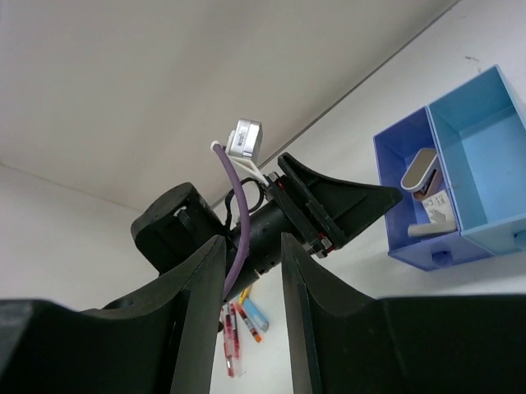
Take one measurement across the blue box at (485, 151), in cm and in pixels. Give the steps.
Physical size ~ 18.0 cm
Endpoints: (470, 80), (508, 252)
Size in the image = sqrt((508 - 470)**2 + (252 - 80)**2) = 176 px
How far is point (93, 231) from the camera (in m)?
0.903
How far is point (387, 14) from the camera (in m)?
0.528
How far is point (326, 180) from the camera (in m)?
0.301
